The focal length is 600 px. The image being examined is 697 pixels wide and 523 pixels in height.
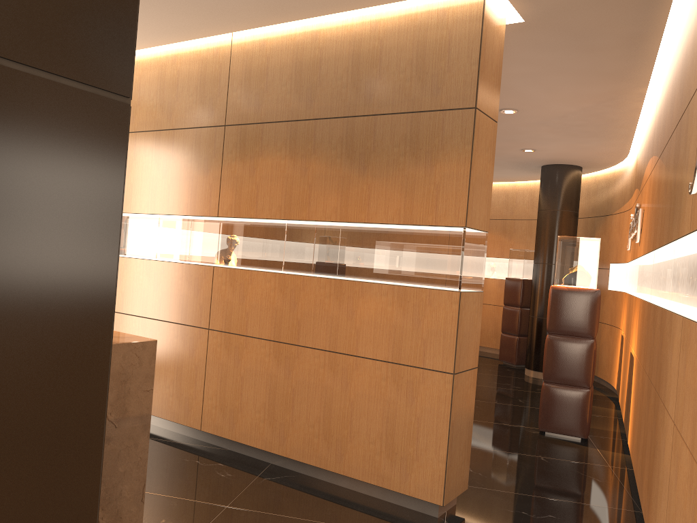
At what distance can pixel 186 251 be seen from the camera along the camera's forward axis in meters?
5.11

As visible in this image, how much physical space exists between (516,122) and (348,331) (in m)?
3.91

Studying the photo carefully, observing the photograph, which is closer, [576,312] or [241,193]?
[241,193]

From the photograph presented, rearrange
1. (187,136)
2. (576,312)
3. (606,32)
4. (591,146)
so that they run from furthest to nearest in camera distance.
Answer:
(591,146) > (576,312) > (187,136) > (606,32)

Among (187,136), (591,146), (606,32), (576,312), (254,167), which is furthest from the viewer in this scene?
(591,146)

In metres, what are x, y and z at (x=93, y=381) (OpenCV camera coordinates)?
(-0.38, 0.18, 0.91)

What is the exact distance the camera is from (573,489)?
4547 millimetres

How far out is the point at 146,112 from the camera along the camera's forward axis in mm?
5454

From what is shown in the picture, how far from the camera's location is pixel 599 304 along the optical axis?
5885 millimetres

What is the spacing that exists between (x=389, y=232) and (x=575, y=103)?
3.06 metres

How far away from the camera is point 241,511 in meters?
3.70

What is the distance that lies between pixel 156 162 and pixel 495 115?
118 inches

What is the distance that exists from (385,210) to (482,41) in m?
1.22

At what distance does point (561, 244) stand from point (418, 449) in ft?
10.1

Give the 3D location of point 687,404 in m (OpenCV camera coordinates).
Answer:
(1.45, 0.61, 2.58)

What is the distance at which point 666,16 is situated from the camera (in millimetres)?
3875

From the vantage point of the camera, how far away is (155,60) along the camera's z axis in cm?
542

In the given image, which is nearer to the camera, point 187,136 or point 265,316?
point 265,316

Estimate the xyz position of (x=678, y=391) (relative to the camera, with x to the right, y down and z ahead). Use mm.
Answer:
(1553, 612, 2836)

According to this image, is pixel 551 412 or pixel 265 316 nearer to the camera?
pixel 265 316

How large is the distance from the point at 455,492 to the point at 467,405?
560 mm

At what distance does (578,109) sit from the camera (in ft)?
20.3

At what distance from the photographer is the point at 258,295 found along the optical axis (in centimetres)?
466
